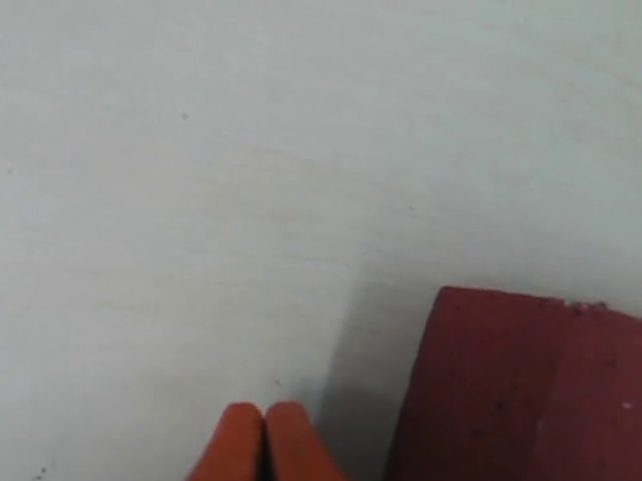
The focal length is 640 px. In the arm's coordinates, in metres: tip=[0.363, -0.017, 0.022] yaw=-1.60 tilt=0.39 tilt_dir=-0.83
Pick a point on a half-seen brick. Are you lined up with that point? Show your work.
Half-seen brick: pixel (546, 456)
Going straight down, the gripper lands at: (224, 407)
Offset right in the picture ≈ 0.040 m
Offset up in the picture ≈ 0.004 m
Picture right, in the arm's axes = (cos(yaw), sin(yaw)) = (cos(-1.60), sin(-1.60)) = (-0.029, -1.000)
Picture up, in the arm's axes = (-sin(yaw), cos(yaw)) = (1.000, -0.029)
Move = offset right · picture right + offset up · picture up = 0.040 · (-0.029, -1.000) + 0.004 · (1.000, -0.029) = (0.003, -0.040) m
Target = tip + move = (0.363, -0.017) + (0.003, -0.040) = (0.366, -0.057) m
Distance to move = √(0.003² + (-0.040)²) = 0.040 m
Lined up (within 0.02 m)? 0.040 ≥ 0.02, so no
